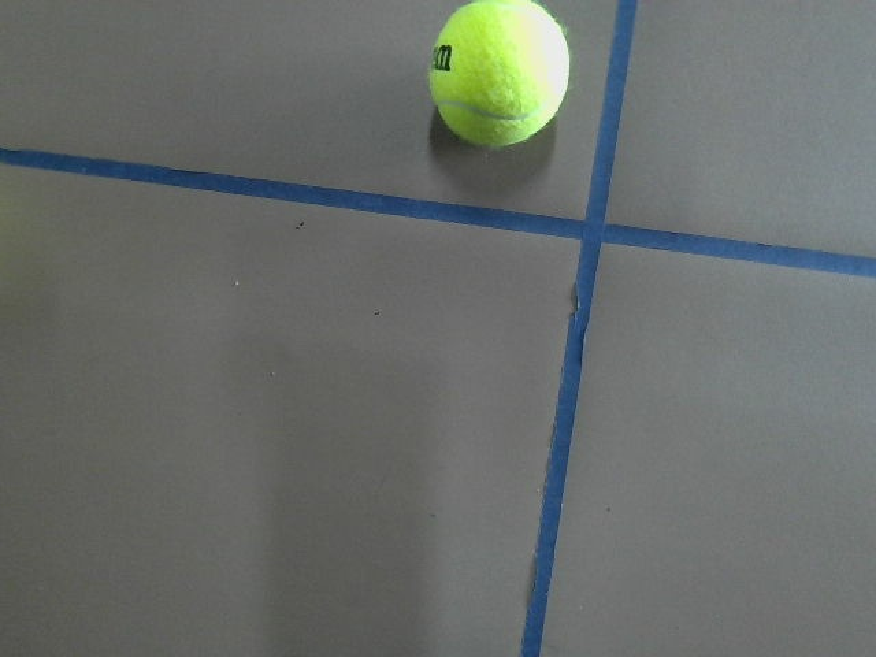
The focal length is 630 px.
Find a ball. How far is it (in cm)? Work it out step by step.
Pixel: (500, 54)
Edges: (430, 73), (568, 73)
Apparent size = 568 - 430 = 138 px
Real size ≈ 6.4 cm
Depth = focal length × real size / apparent size = 630 × 6.4 / 138 = 29.2 cm
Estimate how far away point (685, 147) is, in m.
0.337
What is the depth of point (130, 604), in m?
0.363
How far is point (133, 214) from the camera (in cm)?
36.0
